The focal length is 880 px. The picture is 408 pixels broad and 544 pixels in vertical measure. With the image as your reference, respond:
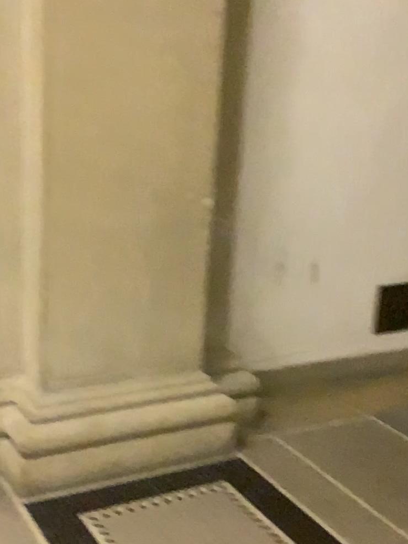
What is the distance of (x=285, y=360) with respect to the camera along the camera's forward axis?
3.28 m

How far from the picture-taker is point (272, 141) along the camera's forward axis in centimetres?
301

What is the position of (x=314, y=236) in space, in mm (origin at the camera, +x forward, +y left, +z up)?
(3196, -402, 130)

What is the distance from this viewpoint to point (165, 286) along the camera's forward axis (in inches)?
103

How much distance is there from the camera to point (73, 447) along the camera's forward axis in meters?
2.54

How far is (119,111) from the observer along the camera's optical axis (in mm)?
2396

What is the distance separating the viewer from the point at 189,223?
259 cm

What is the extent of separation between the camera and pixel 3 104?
238 cm

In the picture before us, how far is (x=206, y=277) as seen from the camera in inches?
106

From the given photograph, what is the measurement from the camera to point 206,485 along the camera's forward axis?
8.72 feet

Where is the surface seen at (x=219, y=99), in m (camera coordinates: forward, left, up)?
(2.53, -0.04, 0.50)

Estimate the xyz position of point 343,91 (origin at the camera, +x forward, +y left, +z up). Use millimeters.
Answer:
(3092, -490, 634)
